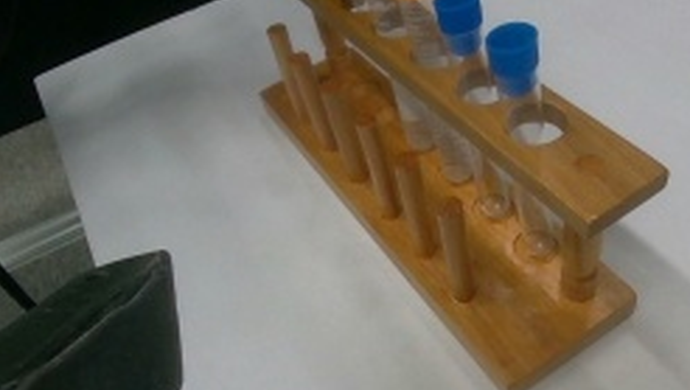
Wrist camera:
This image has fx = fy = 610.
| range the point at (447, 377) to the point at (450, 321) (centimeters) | 2.3 |
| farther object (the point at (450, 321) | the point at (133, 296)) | point at (450, 321) |
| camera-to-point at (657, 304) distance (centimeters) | 24.4 |
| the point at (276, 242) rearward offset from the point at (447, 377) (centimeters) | 7.3 |
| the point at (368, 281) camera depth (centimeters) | 28.7 |
